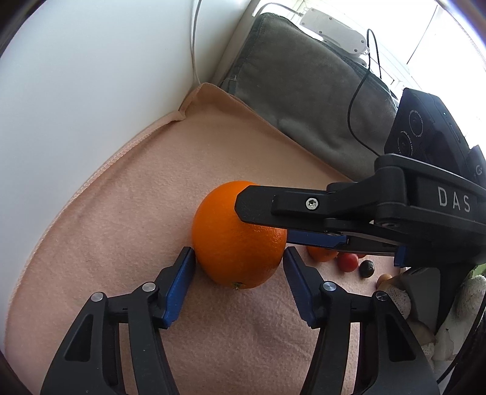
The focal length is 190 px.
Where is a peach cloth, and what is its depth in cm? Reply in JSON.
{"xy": [231, 342], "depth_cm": 9.8}
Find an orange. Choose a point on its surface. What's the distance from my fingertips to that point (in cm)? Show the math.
Where the fingertips would meet: at (239, 250), depth ≈ 13.1 cm
Orange: at (238, 254), depth ≈ 9.6 cm
Ahead = object depth - fingertip depth = 9.6 - 13.1 = -3.5 cm
Right of the fingertips ≈ 0.0 cm
Down from the fingertips ≈ -0.7 cm
Total distance = sqrt(ahead^2 + right^2 + down^2) = sqrt((-3.5)^2 + 0.0^2 + (-0.7)^2) = 3.6 cm
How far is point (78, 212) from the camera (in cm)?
10.0
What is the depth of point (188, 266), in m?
0.10
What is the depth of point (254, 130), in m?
0.28
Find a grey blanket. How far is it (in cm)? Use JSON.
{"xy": [291, 77], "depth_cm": 24.5}
